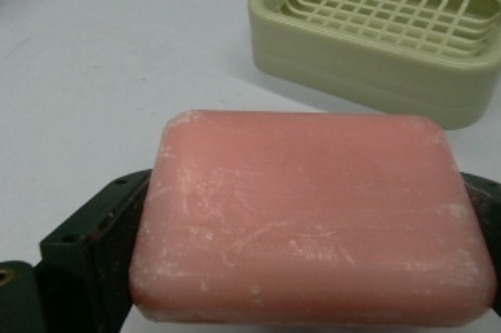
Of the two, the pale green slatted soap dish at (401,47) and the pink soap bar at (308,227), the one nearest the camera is the pink soap bar.
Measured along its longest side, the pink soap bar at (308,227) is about 7 cm.
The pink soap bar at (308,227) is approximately 5 cm in width.
